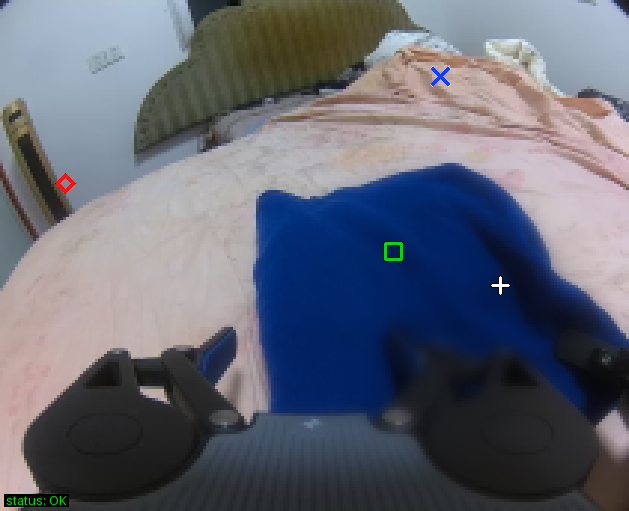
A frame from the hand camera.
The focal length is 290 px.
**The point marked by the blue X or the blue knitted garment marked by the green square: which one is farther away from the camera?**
the point marked by the blue X

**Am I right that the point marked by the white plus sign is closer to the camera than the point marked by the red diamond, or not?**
yep

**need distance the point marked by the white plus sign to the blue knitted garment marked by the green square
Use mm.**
72 mm

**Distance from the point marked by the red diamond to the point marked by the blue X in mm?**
1606 mm

